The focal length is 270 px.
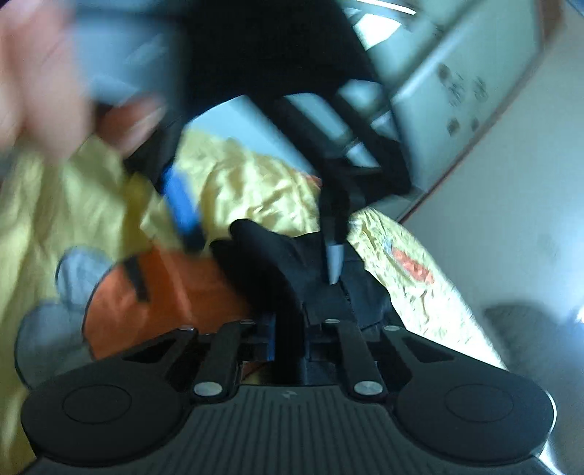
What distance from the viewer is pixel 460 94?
92.3cm

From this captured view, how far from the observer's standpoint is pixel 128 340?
0.341 feet

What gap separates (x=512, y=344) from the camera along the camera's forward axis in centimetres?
97.5

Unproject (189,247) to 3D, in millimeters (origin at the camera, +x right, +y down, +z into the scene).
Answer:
(-62, 1, 162)

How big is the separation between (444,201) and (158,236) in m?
1.600

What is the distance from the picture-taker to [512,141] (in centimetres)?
109.9

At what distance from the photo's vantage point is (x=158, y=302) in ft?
0.415

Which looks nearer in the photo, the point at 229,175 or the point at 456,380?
the point at 456,380

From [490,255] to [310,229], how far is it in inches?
53.29

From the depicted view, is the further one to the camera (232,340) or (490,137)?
(490,137)

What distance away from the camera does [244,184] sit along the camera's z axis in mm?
256

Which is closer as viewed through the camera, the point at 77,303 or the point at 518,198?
the point at 77,303

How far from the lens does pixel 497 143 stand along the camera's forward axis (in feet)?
3.831

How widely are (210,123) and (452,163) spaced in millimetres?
1348

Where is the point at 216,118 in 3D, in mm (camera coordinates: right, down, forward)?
(-203, -353, 685)

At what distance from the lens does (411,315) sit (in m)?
0.334

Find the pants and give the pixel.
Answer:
(270,263)

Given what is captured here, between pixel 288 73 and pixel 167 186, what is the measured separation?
0.315 feet
